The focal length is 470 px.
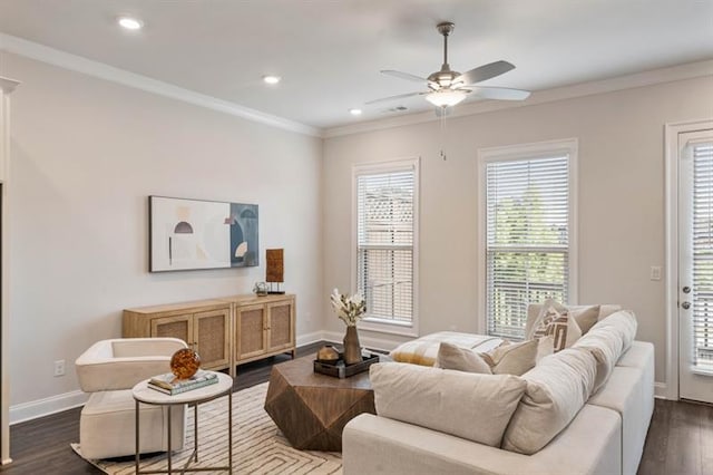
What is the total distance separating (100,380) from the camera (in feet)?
9.59

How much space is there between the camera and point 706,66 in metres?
4.02

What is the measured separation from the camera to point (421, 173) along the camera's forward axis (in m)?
5.73

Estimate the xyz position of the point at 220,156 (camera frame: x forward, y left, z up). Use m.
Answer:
(5.23, 1.52, 0.90)

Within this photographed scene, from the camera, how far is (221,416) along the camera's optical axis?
3.70 metres

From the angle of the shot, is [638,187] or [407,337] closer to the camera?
[638,187]

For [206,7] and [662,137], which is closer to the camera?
[206,7]

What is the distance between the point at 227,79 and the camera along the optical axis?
14.7 feet

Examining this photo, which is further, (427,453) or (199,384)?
(199,384)

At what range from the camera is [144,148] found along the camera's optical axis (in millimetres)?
4504

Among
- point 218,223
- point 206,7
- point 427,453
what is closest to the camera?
point 427,453

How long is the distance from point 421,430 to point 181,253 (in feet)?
11.7

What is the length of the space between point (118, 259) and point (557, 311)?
382cm

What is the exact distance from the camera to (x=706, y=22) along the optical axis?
3307 millimetres

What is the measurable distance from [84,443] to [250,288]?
282cm

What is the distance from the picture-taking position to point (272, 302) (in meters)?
5.24

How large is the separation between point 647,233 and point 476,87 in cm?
230

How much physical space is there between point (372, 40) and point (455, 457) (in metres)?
3.01

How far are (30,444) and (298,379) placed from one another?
74.9 inches

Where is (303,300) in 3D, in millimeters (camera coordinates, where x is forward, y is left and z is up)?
(6332, 716, -852)

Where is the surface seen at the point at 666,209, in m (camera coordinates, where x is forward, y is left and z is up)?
(4.19, -2.78, 0.25)

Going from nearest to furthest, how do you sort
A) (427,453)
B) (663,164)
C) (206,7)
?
(427,453) → (206,7) → (663,164)

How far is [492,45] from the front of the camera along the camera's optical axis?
3705 mm
